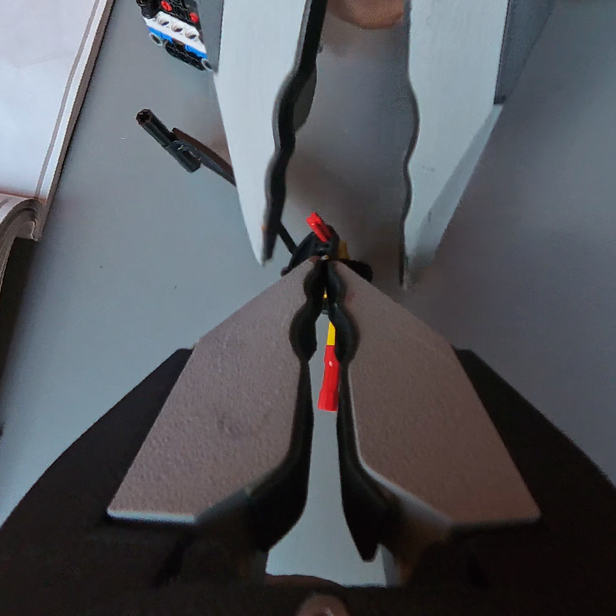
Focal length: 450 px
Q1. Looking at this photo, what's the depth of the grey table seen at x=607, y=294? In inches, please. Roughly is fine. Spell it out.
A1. Eight inches.

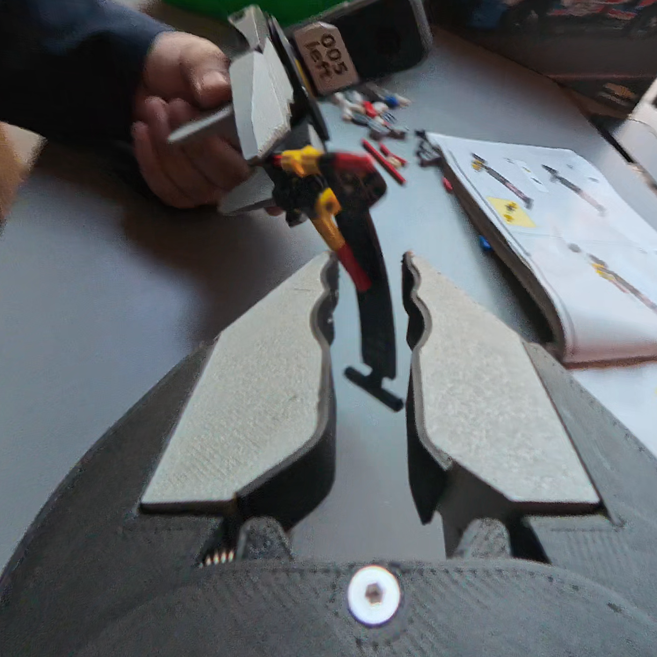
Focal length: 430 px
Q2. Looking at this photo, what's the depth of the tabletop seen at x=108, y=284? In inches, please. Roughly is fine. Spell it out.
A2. Ten inches.

